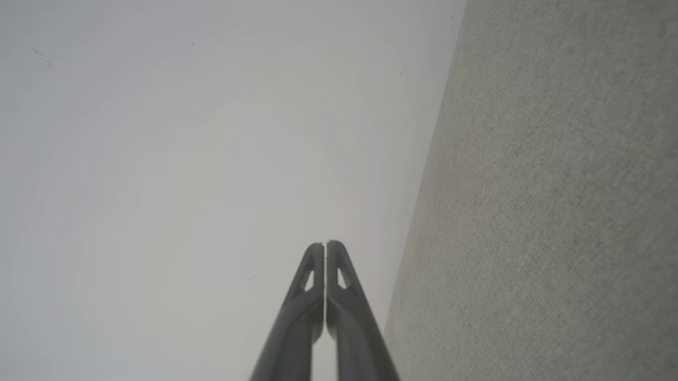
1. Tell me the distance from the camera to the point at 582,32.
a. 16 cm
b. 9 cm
a. 16 cm
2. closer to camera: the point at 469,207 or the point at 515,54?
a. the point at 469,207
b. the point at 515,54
b. the point at 515,54
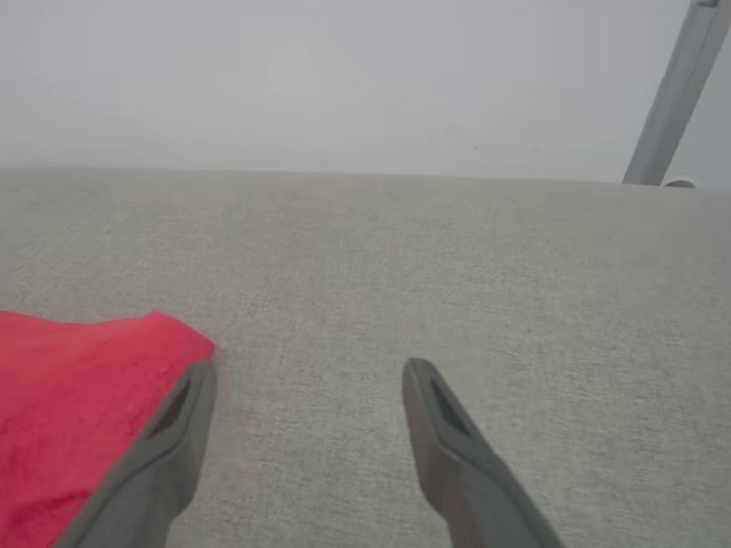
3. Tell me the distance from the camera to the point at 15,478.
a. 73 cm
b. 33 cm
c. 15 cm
c. 15 cm
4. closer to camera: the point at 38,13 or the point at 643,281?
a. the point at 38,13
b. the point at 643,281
b. the point at 643,281
